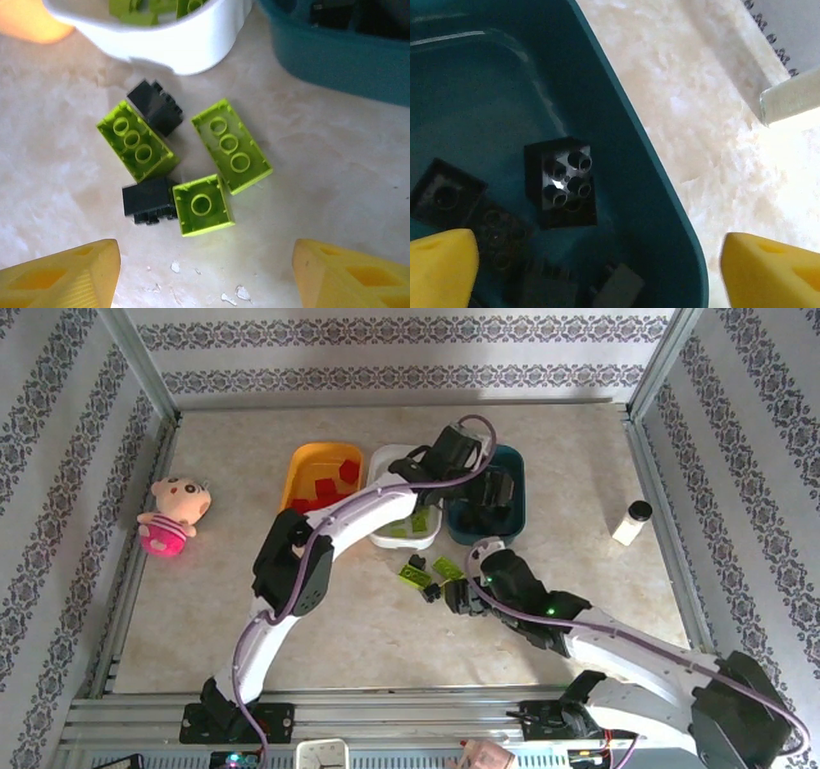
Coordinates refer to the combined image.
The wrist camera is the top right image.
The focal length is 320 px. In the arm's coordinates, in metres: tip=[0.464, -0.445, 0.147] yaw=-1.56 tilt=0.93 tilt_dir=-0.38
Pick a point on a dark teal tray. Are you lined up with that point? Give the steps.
Dark teal tray: at (610, 120)
Spot straight below the gripper: (516, 252)
Error right in the picture ≈ 0.040 m
Error up in the picture ≈ 0.075 m
Picture right, in the arm's axes = (cos(yaw), sin(yaw)) = (cos(-1.56), sin(-1.56)) = (0.011, -1.000)
Picture up, in the arm's axes = (-sin(yaw), cos(yaw)) = (1.000, 0.011)
Move = error right × picture right + error up × picture up = 0.040 × (0.011, -1.000) + 0.075 × (1.000, 0.011) = (0.075, -0.039) m
Goal = tip + move = (0.464, -0.445) + (0.075, -0.039) = (0.539, -0.484) m
Length of the move = √(0.075² + (-0.039)²) = 0.085 m
Lined up (within 0.02 m)? 0.085 ≥ 0.02, so no
